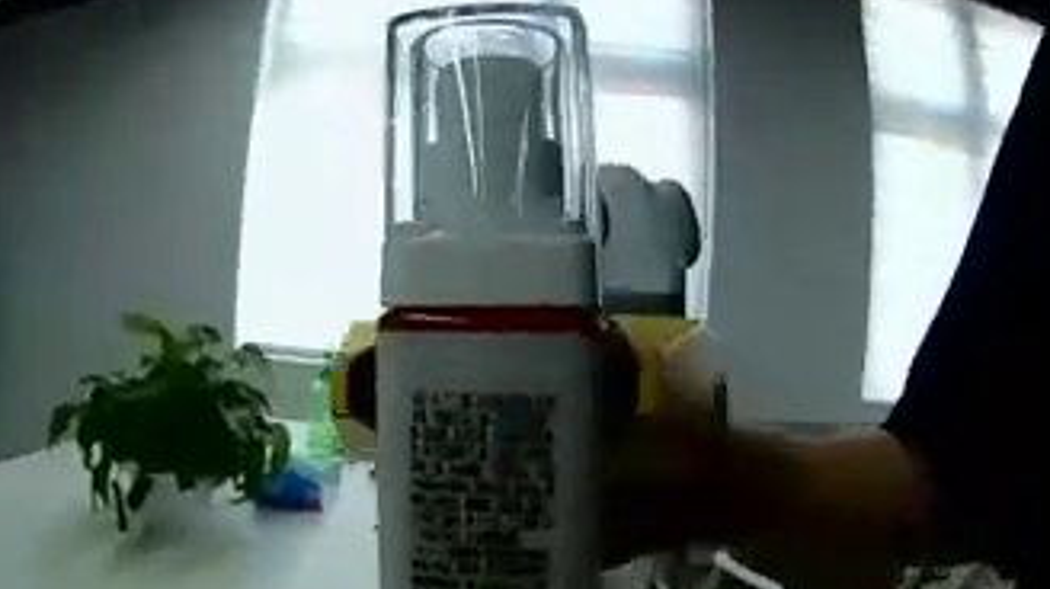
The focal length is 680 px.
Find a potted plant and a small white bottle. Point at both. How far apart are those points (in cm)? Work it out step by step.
Potted plant: at (180, 417), depth ≈ 97.5 cm
Small white bottle: at (494, 324), depth ≈ 8.5 cm
Difference across the image ≈ 40.6 cm
Depth difference = 97.5 - 8.5 = 89.0 cm
Total distance = sqrt(difference across the image^2 + depth difference^2) = sqrt(40.6^2 + 89.0^2) = 97.8 cm
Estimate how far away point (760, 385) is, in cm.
223.0
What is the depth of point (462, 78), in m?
0.086
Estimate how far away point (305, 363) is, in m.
2.511
